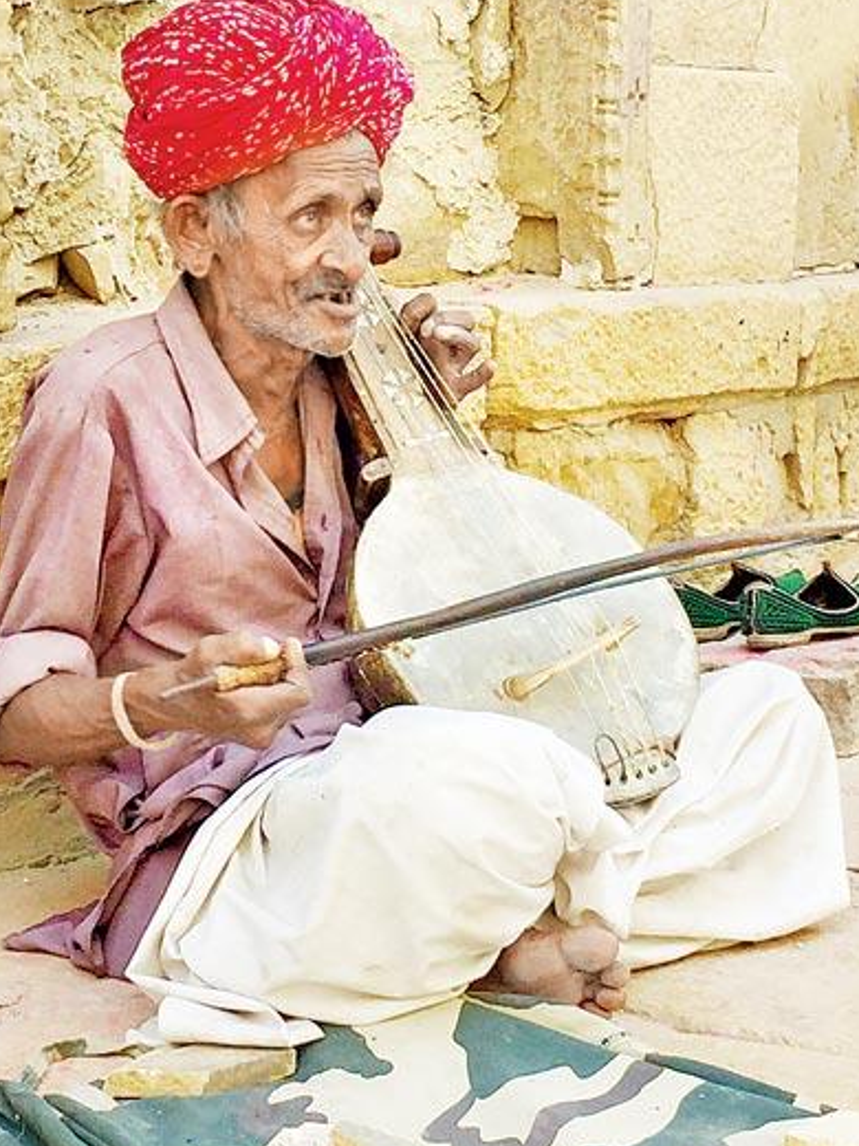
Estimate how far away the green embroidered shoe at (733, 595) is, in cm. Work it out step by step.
Edges: (683, 610), (806, 578)
Physical size across the line of sight ≈ 26.3 cm
Apparent size = √((806 − 683)² + (610 − 578)²) = 127 px
Focal length ≈ 2200 px
Depth = focal length × physical size / apparent size = 2200 × 26.3 / 127 = 455.6 cm
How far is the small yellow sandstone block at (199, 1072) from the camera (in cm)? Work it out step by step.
Edges: (104, 1076), (295, 1067)
Physical size across the line of sight ≈ 23.5 cm
Apparent size = √((295 − 104)² + (1076 − 1067)²) = 191 px
Depth = focal length × physical size / apparent size = 2200 × 23.5 / 191 = 270.7 cm
